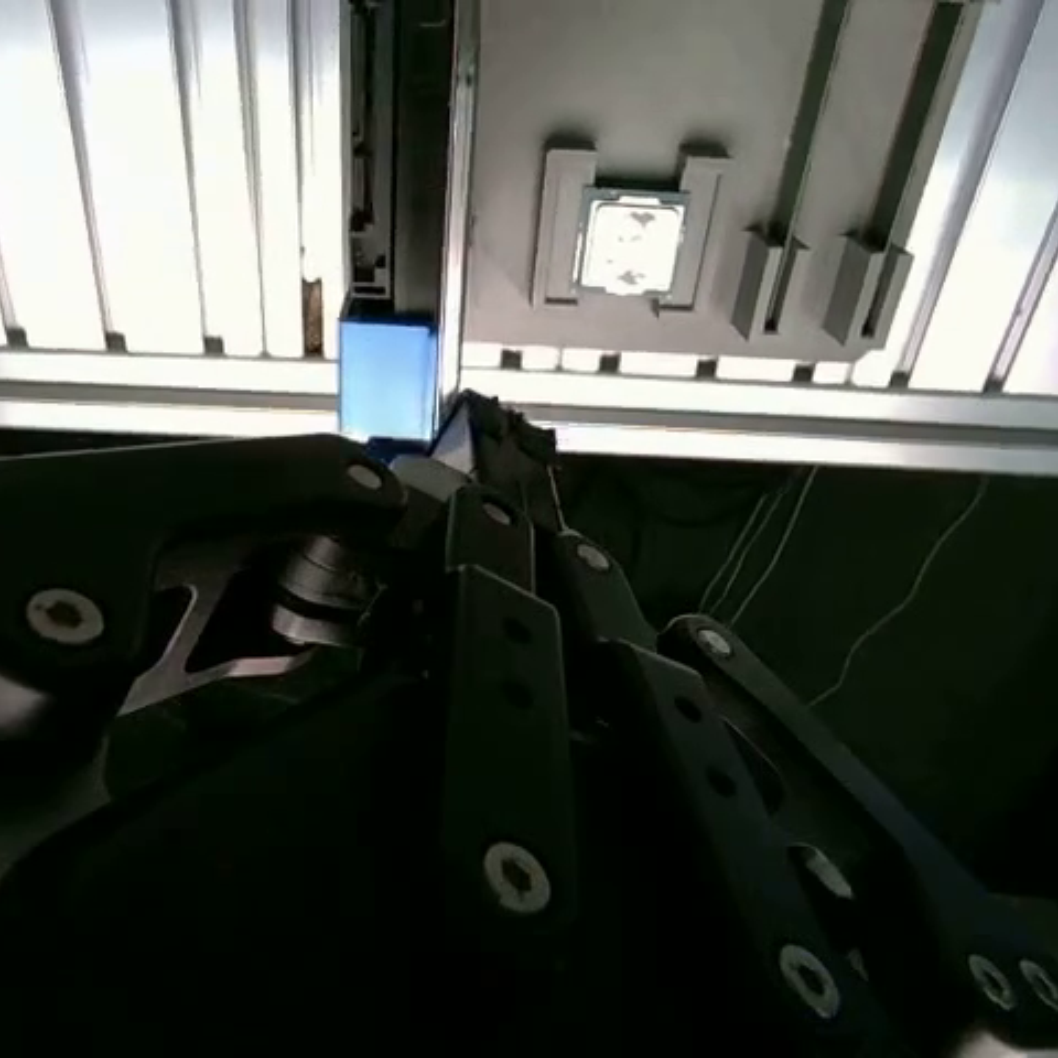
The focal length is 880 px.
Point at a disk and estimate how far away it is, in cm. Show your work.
Pixel: (386, 375)
Opposite edges: (385, 436), (389, 321)
Span in pixels = √((389 - 385)² + (436 - 321)²) = 115 px
Physical span ≈ 2.5 cm
Depth = focal length · physical span / span in pixels = 880 · 2.5 / 115 = 19.1 cm
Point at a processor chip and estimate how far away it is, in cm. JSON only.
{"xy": [633, 236], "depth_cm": 30.5}
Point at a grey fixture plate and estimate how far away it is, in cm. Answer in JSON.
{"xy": [668, 89], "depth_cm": 29.0}
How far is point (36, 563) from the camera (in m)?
0.075
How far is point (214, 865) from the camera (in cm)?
6.3
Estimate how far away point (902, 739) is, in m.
1.647
